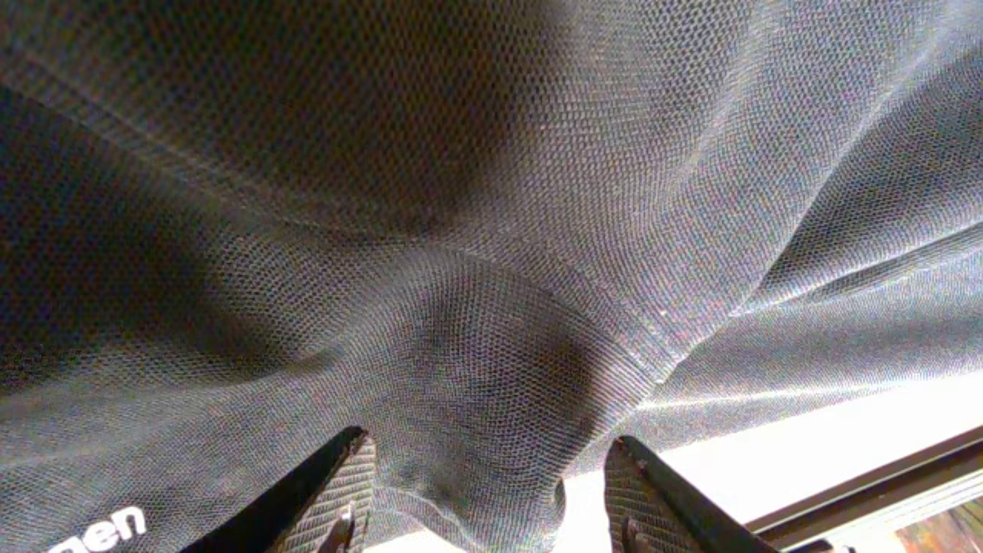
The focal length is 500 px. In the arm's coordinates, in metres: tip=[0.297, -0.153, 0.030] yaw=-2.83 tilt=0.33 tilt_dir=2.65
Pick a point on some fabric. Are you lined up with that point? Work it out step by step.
Fabric: pixel (503, 231)
Going straight down, the gripper lands at: (477, 413)
Gap right in the picture ≈ 0.006 m
Gap up in the picture ≈ 0.043 m
Picture right, in the arm's axes = (cos(yaw), sin(yaw)) = (cos(-2.83), sin(-2.83)) = (-0.952, -0.307)
Picture up, in the arm's axes = (-sin(yaw), cos(yaw)) = (0.307, -0.952)
Move = gap right × picture right + gap up × picture up = 0.006 × (-0.952, -0.307) + 0.043 × (0.307, -0.952) = (0.007, -0.043) m
Target = tip + move = (0.297, -0.153) + (0.007, -0.043) = (0.304, -0.196) m
Distance to move = √(0.007² + (-0.043)²) = 0.044 m
Lined up (within 0.02 m)? 0.044 ≥ 0.02, so no
